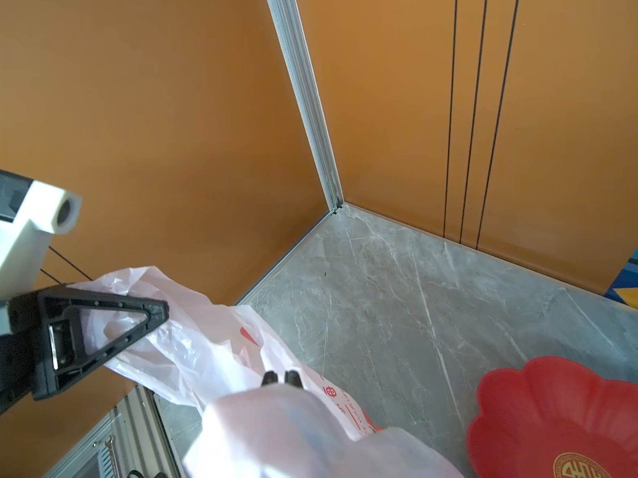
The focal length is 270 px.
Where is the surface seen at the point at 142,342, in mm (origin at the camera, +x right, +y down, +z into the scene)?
(-139, 77, 197)

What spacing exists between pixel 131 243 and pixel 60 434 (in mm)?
434

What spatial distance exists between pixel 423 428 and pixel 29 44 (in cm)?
80.0

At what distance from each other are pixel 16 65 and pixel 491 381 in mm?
813

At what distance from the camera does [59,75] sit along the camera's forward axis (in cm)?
35.6

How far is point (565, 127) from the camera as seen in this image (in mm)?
425

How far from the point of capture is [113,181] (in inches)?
17.77

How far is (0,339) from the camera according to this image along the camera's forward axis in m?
0.134

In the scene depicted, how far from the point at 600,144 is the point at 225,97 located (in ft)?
2.027

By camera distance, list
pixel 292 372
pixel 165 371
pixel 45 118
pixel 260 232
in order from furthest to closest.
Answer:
pixel 260 232 > pixel 45 118 > pixel 165 371 > pixel 292 372

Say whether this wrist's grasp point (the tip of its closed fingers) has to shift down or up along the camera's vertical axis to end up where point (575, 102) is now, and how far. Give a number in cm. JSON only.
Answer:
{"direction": "up", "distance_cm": 22.0}

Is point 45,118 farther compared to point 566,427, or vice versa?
point 566,427

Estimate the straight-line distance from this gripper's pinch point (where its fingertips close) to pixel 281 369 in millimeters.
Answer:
79

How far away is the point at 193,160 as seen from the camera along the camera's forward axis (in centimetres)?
54.3

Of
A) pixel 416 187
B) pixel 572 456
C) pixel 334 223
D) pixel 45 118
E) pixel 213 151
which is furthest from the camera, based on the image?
pixel 334 223

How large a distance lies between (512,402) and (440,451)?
0.409 ft

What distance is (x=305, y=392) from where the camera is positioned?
3.25 inches

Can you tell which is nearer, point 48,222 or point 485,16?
point 48,222

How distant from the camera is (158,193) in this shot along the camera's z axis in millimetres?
513

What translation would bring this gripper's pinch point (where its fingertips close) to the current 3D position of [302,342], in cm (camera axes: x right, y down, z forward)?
(-2.8, 16.6, 50.6)

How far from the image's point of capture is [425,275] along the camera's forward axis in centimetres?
63.8

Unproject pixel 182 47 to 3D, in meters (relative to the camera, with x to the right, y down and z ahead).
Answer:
(-0.254, -0.333, 0.460)

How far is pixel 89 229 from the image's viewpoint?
1.471 ft

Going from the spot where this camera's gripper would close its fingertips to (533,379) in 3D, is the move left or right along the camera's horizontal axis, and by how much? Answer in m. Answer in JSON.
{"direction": "right", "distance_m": 0.322}

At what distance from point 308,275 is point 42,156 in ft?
1.886

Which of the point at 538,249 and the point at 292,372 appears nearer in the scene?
the point at 292,372

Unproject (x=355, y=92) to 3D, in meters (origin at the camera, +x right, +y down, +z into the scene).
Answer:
(0.078, -0.310, 0.612)
